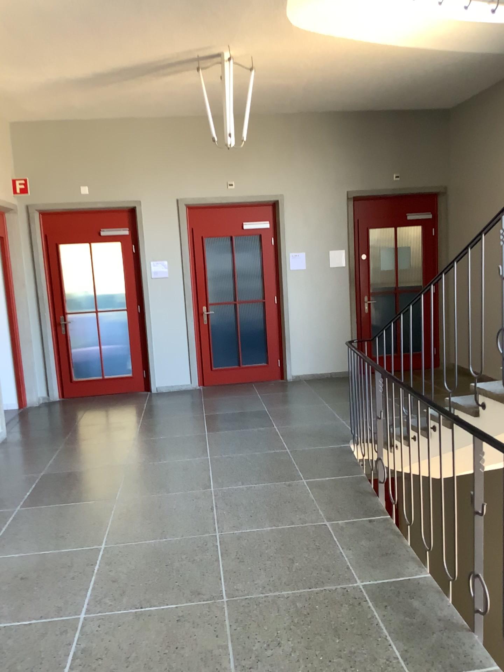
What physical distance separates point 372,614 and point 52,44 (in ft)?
14.8

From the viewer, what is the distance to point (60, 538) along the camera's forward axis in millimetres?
3420

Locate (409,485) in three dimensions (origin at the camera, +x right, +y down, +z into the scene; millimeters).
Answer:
(892, 883, 3133)

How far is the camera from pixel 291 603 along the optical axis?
2.66m

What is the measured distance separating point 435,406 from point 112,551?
2.02 m

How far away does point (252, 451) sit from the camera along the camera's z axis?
4.83m

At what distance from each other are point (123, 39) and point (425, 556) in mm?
4213

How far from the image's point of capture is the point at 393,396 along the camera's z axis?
12.2ft

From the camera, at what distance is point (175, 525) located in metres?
3.52

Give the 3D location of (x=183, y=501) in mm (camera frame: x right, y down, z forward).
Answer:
(-465, 1197, 3863)

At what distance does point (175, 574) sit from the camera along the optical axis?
117 inches

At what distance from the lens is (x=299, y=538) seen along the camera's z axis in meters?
3.29

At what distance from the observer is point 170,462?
183 inches

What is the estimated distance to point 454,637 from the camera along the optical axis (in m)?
2.38

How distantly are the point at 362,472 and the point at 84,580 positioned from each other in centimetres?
212

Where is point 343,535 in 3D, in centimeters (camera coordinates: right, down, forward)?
(55, 122, 329)
